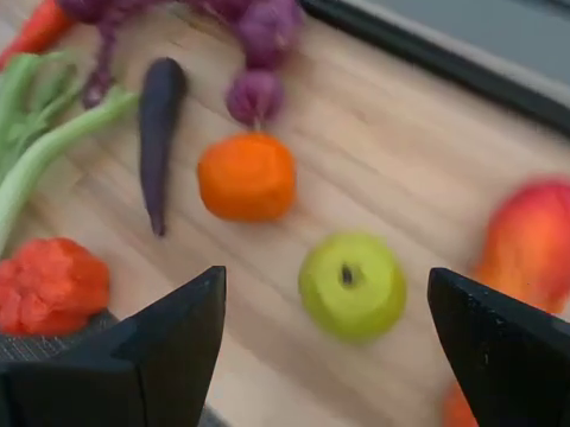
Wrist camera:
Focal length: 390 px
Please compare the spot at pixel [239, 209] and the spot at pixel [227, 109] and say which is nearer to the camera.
spot at pixel [239, 209]

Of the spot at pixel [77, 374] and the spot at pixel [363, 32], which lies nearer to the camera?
spot at pixel [77, 374]

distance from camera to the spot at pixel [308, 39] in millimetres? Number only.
370

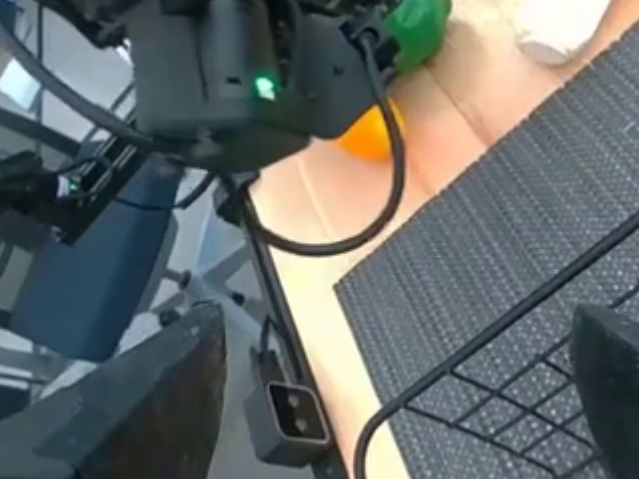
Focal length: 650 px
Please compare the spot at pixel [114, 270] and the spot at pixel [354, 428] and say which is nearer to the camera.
spot at pixel [354, 428]

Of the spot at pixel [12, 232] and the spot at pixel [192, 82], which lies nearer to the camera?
spot at pixel [192, 82]

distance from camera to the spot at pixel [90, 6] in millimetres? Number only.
273

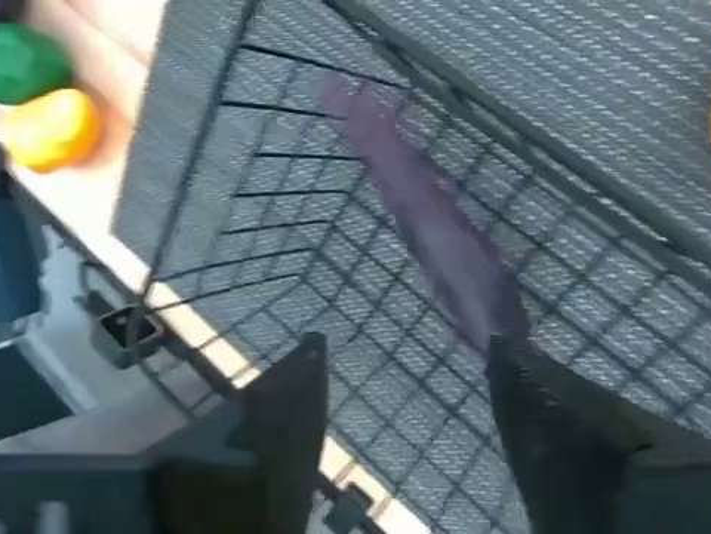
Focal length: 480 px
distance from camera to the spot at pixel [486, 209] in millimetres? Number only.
278

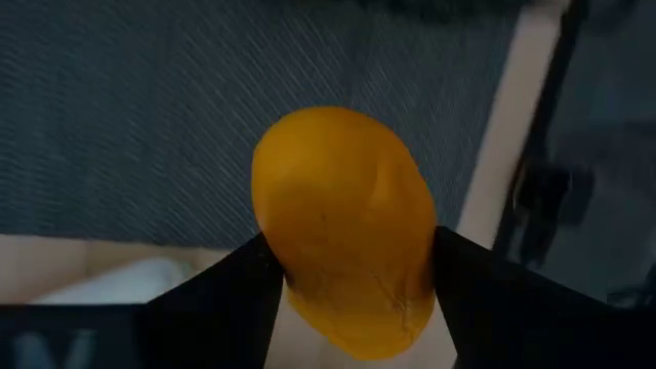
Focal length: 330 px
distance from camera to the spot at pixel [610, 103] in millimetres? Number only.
301

